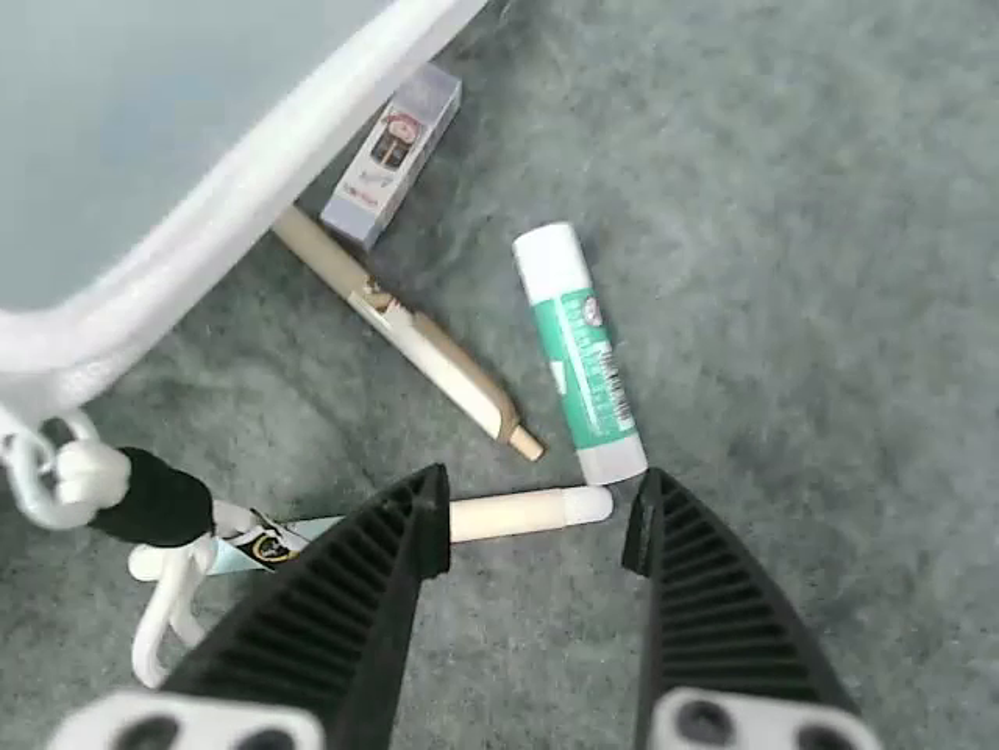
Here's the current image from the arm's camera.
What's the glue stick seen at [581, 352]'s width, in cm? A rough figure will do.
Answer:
Roughly 2 centimeters
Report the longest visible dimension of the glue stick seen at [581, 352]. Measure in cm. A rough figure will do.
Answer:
Roughly 8 centimeters
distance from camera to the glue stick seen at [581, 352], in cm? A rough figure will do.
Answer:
Roughly 22 centimeters
